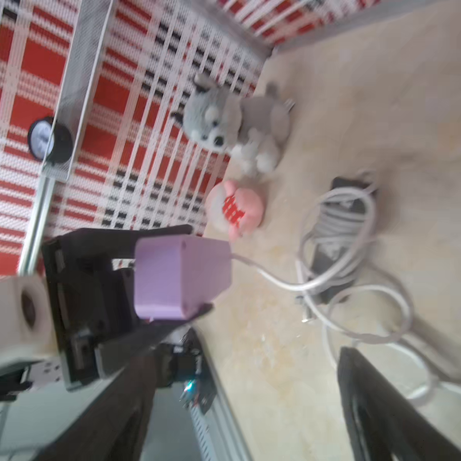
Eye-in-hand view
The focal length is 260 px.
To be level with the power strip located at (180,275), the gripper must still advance 7 centimeters.
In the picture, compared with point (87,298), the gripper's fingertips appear lower.
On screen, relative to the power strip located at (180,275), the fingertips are lower.
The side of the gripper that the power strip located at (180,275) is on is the left.
